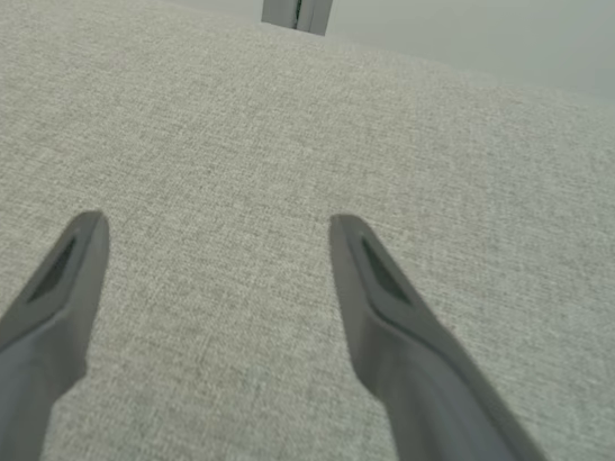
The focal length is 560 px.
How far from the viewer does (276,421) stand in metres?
0.134

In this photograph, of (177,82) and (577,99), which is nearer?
(177,82)

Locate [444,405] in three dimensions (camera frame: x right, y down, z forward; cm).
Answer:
(1.6, 2.1, 7.4)

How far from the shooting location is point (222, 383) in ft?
0.451

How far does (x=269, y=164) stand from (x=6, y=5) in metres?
0.195

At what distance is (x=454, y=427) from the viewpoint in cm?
7.2

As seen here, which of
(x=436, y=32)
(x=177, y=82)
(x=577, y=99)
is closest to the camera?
(x=177, y=82)

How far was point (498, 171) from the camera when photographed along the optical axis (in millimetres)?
228

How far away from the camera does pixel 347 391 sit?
5.66 inches

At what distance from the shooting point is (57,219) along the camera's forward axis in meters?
0.162

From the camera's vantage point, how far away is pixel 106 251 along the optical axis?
10.0 centimetres

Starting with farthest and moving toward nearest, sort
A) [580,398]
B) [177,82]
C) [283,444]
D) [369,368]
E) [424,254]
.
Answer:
[177,82] → [424,254] → [580,398] → [283,444] → [369,368]

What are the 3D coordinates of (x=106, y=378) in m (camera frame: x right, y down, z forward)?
(-0.048, 0.036, 0.131)

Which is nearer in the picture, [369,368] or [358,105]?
[369,368]

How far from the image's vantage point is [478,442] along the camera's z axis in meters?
0.070

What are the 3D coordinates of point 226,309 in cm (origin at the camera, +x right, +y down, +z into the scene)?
(-2.2, 2.2, 15.3)

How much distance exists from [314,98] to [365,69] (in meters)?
0.058

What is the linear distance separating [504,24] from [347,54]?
0.341 metres

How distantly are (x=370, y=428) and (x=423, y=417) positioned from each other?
0.067m

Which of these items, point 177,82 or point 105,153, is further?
point 177,82

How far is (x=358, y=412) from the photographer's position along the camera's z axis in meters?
0.141

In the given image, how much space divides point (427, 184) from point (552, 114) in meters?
0.108
